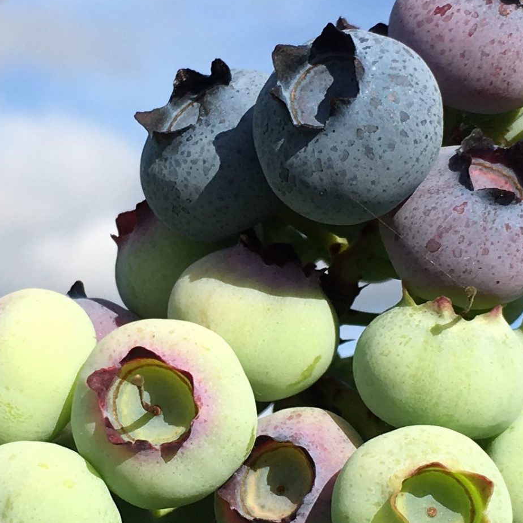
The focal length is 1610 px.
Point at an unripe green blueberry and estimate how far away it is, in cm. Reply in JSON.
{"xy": [162, 411], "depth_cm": 10.8}
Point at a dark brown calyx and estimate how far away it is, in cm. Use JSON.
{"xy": [317, 76], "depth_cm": 11.0}
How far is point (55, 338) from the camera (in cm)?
11.3
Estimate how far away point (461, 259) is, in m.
0.111
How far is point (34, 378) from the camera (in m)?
0.111
